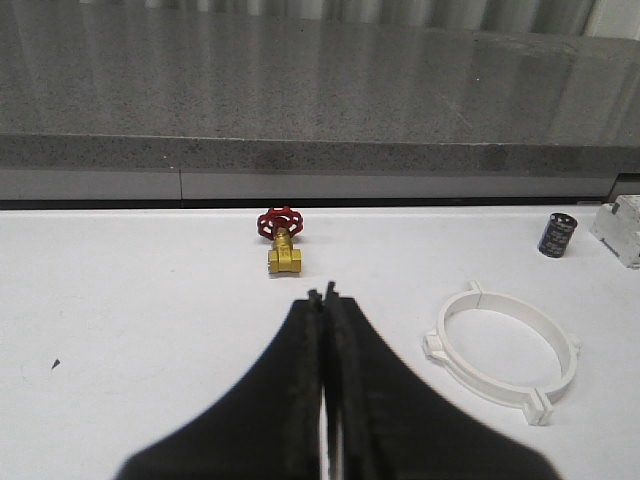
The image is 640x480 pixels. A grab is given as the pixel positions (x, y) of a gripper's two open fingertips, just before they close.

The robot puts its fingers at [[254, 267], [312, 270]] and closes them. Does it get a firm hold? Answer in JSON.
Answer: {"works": true}

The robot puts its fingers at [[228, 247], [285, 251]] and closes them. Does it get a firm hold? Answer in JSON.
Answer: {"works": false, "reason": "finger_hits_object"}

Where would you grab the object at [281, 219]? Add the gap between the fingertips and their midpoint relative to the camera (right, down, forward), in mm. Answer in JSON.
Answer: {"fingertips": [[263, 243], [300, 245]], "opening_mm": 41, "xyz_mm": [-43, 30, 540]}

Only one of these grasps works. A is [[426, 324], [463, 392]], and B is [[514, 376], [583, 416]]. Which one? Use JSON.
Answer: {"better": "B", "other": "slips"}

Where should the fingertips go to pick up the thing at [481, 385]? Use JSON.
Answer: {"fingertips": [[432, 306], [460, 322]]}

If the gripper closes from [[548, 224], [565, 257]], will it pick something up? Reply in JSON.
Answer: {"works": true}

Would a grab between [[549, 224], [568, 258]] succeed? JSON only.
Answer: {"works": true}

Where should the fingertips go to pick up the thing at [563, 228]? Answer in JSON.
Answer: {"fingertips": [[532, 230], [576, 253]]}

